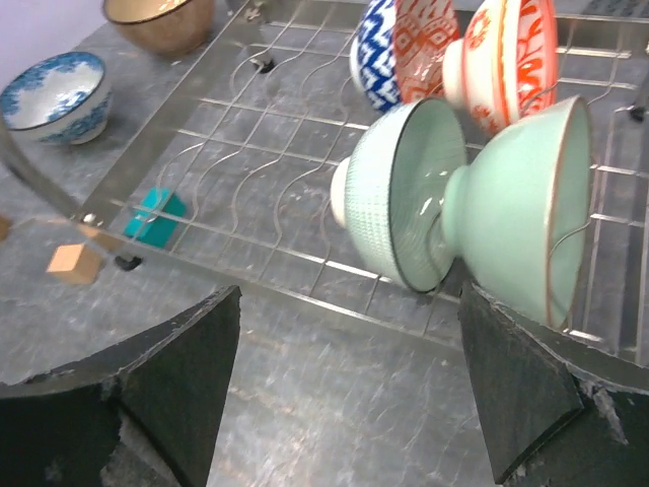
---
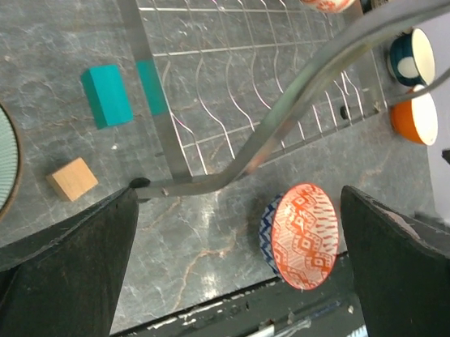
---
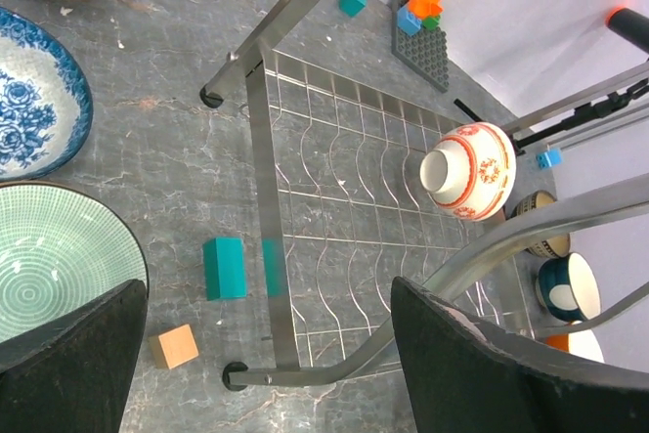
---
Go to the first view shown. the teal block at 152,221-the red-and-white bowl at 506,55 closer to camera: The red-and-white bowl.
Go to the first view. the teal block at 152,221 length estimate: 0.050 meters.
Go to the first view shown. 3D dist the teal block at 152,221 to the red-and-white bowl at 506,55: 0.297 meters.
